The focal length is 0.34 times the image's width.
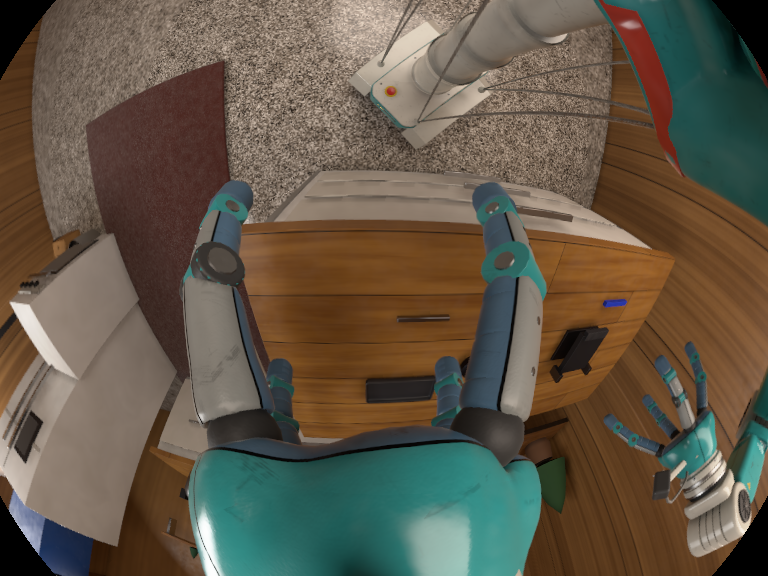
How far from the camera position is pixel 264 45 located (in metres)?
0.766

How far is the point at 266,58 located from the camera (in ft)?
2.655

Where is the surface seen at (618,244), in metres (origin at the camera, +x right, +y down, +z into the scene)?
(0.676, -0.125, 0.538)

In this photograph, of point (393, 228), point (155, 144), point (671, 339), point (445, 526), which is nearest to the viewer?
point (445, 526)

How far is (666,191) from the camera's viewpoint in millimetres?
714

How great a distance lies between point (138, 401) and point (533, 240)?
8.654ft

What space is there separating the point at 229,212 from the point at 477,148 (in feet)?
4.512

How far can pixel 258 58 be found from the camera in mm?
801

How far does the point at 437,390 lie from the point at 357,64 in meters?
1.315

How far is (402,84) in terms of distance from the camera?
78.2 cm

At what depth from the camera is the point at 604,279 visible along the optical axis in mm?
567

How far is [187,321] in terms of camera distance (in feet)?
0.153

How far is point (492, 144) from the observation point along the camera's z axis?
1.133 meters

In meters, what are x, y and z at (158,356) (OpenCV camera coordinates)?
(-2.007, 0.610, 1.680)

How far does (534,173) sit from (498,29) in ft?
3.918

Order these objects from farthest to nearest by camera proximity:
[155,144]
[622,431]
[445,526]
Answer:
[155,144] → [622,431] → [445,526]

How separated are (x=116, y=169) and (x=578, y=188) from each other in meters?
2.930

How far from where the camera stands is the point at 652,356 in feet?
2.781

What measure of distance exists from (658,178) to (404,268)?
5.000ft

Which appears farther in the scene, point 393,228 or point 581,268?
point 581,268

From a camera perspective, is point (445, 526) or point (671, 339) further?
point (671, 339)

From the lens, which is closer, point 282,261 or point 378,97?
point 282,261

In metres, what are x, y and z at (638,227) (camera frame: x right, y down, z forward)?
(1.429, -0.340, 0.956)
